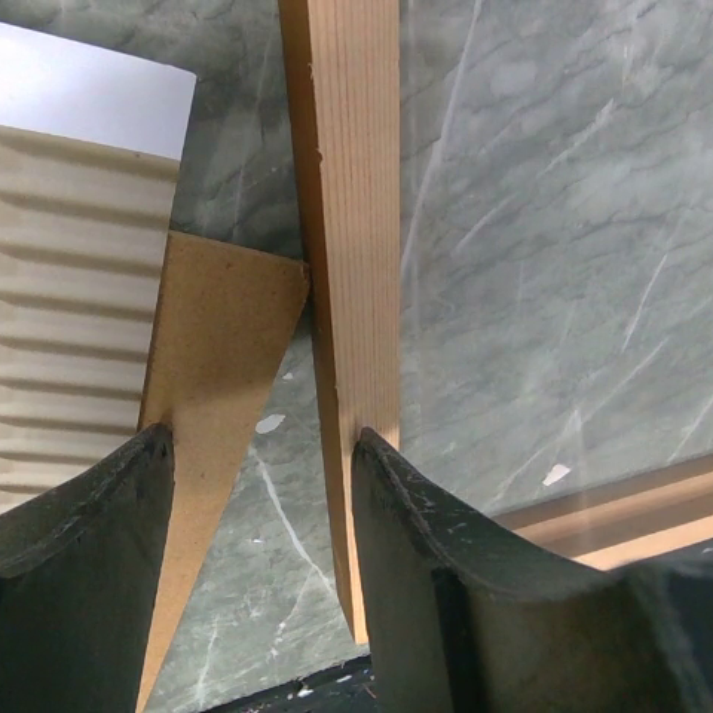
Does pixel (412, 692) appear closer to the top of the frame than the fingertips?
No.
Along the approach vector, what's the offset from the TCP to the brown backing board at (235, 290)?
The brown backing board at (235, 290) is 1.6 centimeters ahead.
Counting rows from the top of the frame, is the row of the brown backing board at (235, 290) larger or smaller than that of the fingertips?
The row number is smaller for the brown backing board at (235, 290).
